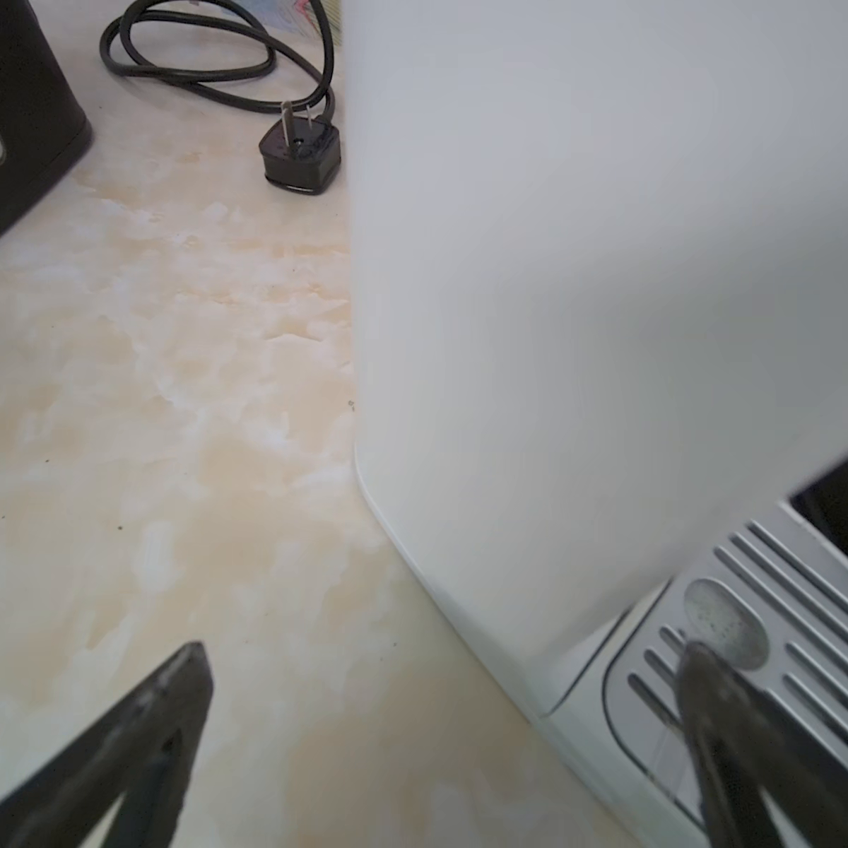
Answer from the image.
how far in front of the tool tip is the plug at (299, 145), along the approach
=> about 24.6 centimeters
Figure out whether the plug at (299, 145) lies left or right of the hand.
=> left
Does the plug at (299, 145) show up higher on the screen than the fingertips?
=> yes
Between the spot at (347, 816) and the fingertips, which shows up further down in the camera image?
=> the spot at (347, 816)
